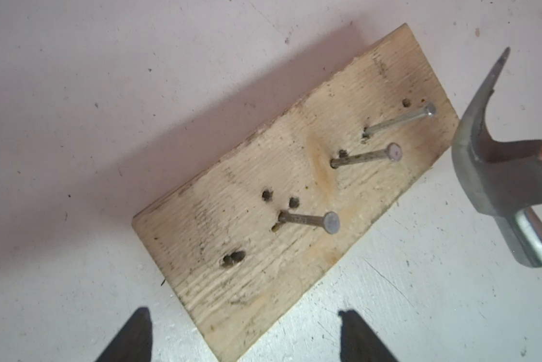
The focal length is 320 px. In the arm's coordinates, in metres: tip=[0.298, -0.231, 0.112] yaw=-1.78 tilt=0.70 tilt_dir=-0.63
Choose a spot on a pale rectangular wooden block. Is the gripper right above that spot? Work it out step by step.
Pale rectangular wooden block: at (213, 218)
Where the gripper would land: (200, 280)
Offset right in the image: about 0.007 m
Offset up in the image: about 0.027 m
Image right, in the arm's axes = (cos(yaw), sin(yaw)) = (cos(-1.78), sin(-1.78)) = (-0.208, -0.978)
Image up, in the arm's axes = (-sin(yaw), cos(yaw)) = (0.978, -0.208)
Move = offset right * image right + offset up * image up = 0.007 * (-0.208, -0.978) + 0.027 * (0.978, -0.208) = (0.025, -0.012) m
Goal = tip + move = (0.298, -0.231) + (0.025, -0.012) = (0.323, -0.243) m
Length of the move = sqrt(0.025^2 + (-0.012)^2) = 0.028 m
Lined up (within 0.02 m)? 0.028 >= 0.02, so no
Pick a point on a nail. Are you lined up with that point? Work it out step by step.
Nail: at (390, 154)
Where the gripper would land: (200, 280)
Offset right in the image: about 0.093 m
Offset up in the image: about 0.057 m
Image right, in the arm's axes = (cos(yaw), sin(yaw)) = (cos(-1.78), sin(-1.78)) = (-0.208, -0.978)
Image up, in the arm's axes = (-sin(yaw), cos(yaw)) = (0.978, -0.208)
Move = offset right * image right + offset up * image up = 0.093 * (-0.208, -0.978) + 0.057 * (0.978, -0.208) = (0.036, -0.103) m
Goal = tip + move = (0.298, -0.231) + (0.036, -0.103) = (0.334, -0.334) m
Length of the move = sqrt(0.036^2 + (-0.103)^2) = 0.109 m
Lined up (within 0.02 m)? 0.109 >= 0.02, so no
